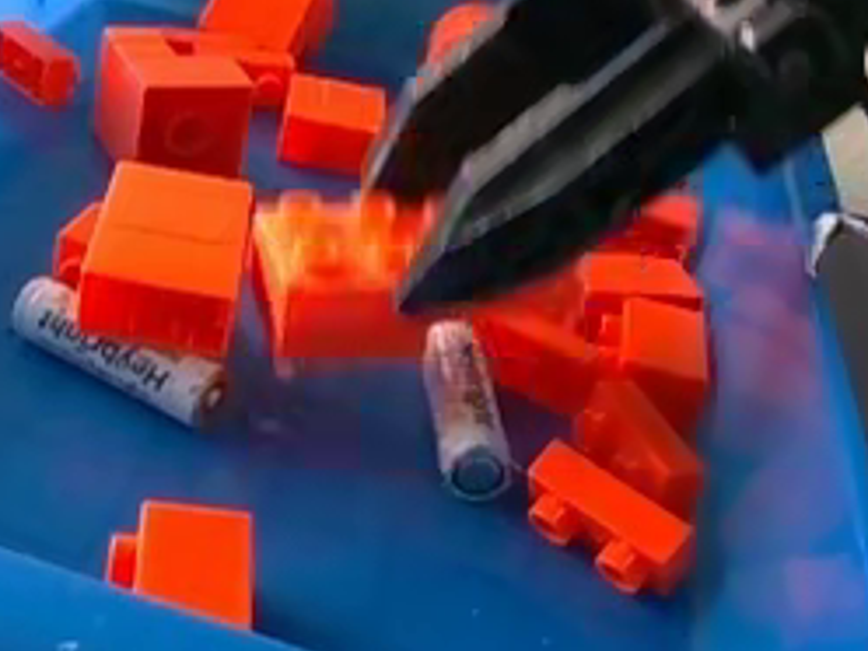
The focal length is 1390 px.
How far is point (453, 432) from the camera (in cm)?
26.2
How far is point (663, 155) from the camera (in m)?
0.24
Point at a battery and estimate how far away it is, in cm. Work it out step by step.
Pixel: (173, 383)
Opposite edges: (20, 300), (219, 404)
Size in the image = sqrt((219 - 20)**2 + (404 - 300)**2) = 225 px
Actual size ~ 4.7 cm
Depth = focal length * actual size / size in the image = 1390 * 4.7 / 225 = 29.0 cm
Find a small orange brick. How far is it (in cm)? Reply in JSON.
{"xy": [330, 120], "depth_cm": 37.6}
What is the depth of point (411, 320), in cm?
28.1
